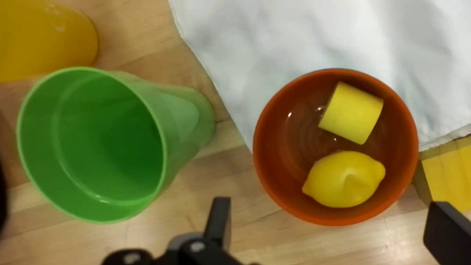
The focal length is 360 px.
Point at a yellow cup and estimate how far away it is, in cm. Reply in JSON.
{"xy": [22, 38], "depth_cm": 23.3}
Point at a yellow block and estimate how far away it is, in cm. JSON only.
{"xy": [456, 176], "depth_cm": 27.2}
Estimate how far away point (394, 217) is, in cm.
33.6
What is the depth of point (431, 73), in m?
0.28
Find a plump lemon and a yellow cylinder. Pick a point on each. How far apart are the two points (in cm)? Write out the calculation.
Plump lemon: pixel (345, 175), depth ≈ 26.1 cm
Yellow cylinder: pixel (354, 107), depth ≈ 25.1 cm
Gap across the image ≈ 4.8 cm
Depth gap = 26.1 - 25.1 = 1.0 cm
Distance = √(gap across the image² + depth gap²) = √(4.8² + 1.0²) = 4.9 cm
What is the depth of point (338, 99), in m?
0.25
